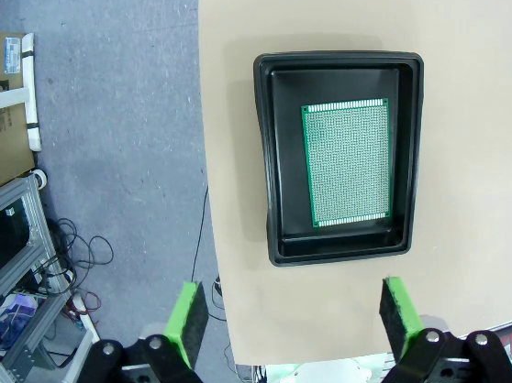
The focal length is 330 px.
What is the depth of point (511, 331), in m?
0.619
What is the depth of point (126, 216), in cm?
123.1
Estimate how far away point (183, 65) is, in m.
1.051
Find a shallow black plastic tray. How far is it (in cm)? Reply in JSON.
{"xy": [292, 80], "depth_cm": 27.2}
